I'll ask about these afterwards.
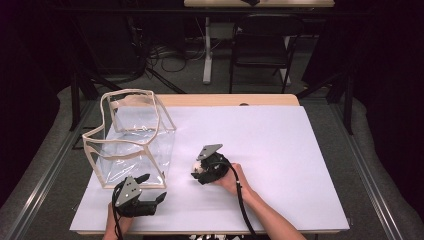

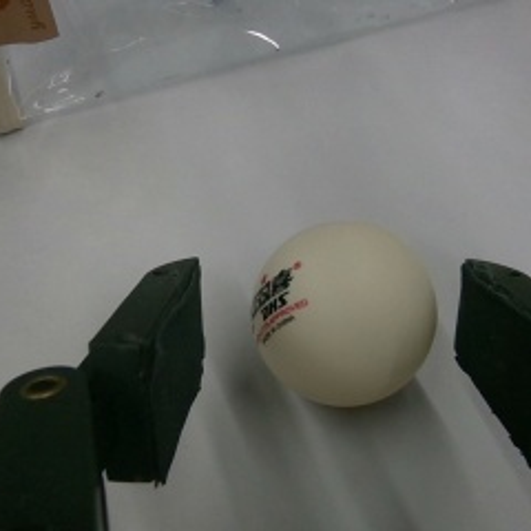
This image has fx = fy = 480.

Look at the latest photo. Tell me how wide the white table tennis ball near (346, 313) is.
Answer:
37 mm.
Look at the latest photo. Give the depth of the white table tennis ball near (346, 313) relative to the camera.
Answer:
88 mm.
